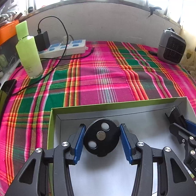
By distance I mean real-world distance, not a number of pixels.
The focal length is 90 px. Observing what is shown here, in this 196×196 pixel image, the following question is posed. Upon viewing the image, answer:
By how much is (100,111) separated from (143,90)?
0.110 m

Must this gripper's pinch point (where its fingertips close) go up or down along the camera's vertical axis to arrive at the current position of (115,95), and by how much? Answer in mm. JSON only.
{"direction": "up", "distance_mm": 46}

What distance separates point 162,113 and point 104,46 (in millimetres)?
285

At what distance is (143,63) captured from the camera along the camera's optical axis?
244 mm

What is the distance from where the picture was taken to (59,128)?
0.407 ft

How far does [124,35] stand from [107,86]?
390 millimetres

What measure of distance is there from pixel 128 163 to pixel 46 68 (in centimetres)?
28.0

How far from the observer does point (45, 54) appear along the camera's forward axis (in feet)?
0.794

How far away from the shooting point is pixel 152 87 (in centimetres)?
18.1

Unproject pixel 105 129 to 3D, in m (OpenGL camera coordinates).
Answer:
(0.009, -0.037, -0.104)

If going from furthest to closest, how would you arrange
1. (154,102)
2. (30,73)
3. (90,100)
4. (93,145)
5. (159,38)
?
(159,38)
(30,73)
(90,100)
(154,102)
(93,145)

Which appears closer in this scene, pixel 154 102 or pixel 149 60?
pixel 154 102

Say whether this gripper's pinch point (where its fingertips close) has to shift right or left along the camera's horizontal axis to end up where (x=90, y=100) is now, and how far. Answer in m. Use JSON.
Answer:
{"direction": "left", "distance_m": 0.020}

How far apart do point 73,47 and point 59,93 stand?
0.163m

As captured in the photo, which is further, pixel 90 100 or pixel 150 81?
pixel 150 81

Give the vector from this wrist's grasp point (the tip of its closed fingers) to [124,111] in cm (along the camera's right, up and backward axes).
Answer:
(3.3, 2.1, -0.4)

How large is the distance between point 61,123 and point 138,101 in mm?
116

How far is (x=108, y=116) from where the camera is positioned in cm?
13.7

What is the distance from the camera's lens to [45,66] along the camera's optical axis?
0.232m

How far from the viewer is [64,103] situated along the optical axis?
6.07 inches

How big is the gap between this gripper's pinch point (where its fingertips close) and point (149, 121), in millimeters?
79

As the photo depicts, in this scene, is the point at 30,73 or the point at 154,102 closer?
the point at 154,102

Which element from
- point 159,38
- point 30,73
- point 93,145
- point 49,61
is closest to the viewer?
point 93,145

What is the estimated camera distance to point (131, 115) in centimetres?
13.9

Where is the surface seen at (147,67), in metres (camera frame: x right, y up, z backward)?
(0.140, 0.091, -0.230)

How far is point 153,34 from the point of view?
0.370m

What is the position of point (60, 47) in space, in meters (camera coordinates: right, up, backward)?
(-0.125, 0.168, -0.256)
